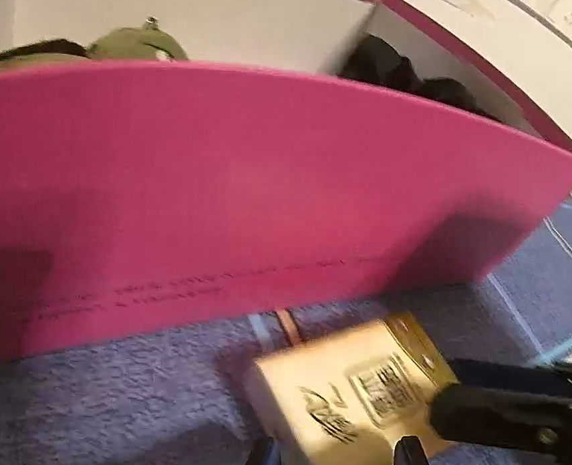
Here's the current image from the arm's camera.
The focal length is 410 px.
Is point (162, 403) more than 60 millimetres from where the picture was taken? yes
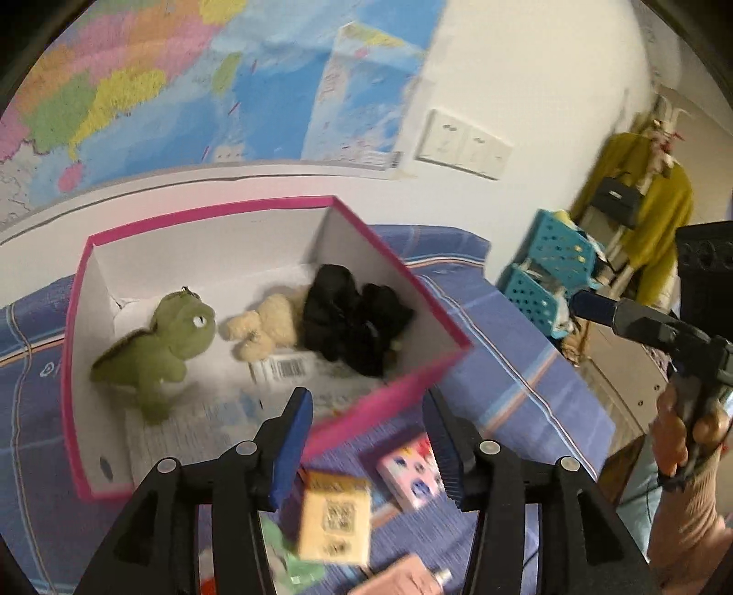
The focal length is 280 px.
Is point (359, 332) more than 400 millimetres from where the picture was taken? no
